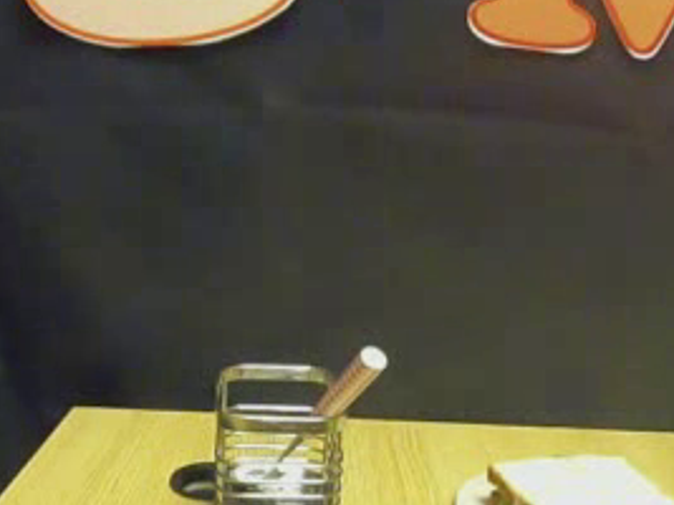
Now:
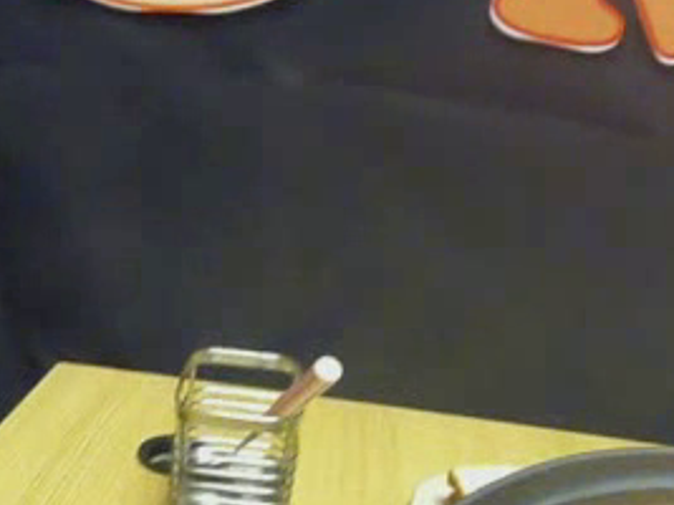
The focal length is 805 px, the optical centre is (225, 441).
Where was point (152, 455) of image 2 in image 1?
[186, 484]
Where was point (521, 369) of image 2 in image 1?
[533, 373]
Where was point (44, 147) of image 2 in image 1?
[37, 192]
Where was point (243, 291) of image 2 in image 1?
[249, 322]
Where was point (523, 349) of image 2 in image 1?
[534, 355]
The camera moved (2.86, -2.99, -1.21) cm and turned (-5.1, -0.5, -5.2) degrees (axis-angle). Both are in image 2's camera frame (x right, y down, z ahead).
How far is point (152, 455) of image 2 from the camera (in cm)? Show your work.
In image 1: (186, 484)
Lens distortion: small
Corrected for the turn = (186, 484) rotated by (5.1, 0.5, 5.2) degrees = (193, 409)
Shift in y = 409 - 455 = -46 px
Pixels from centre = 409 - 441 = -32 px
Depth = (focal length * move down - pixels from centre * move ahead) / shift = (805 * (-2.99) - (-32) * (-1.21)) / (-46) = (-2406.95 - 38.72) / (-46) = -2445.67 / (-46) = 53.2 cm
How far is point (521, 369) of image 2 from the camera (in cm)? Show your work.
In image 1: (533, 373)
Lens distortion: too large to triangulate
Depth: about 74.2 cm
